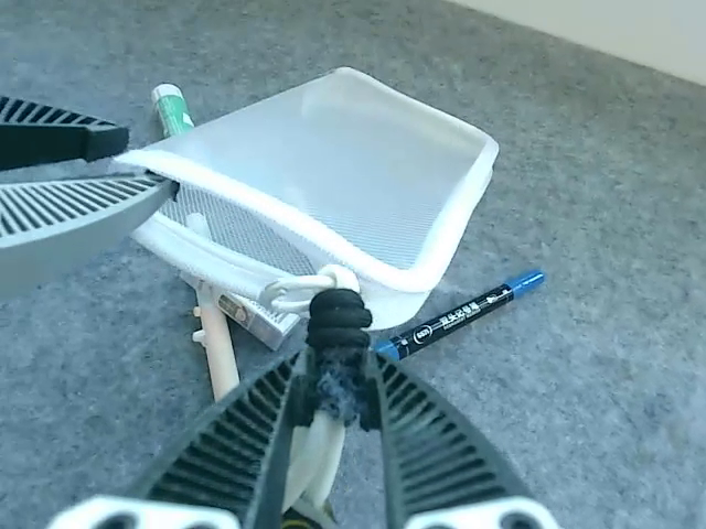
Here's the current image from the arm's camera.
depth to the spot at column 273, row 474: 0.091 meters
farther one between the spot at column 403, row 342 and the spot at column 216, row 43: the spot at column 216, row 43
est. distance the spot at column 522, row 334 to the spot at column 216, row 43: 0.303 meters
the spot at column 522, row 334 observed depth: 0.253 meters
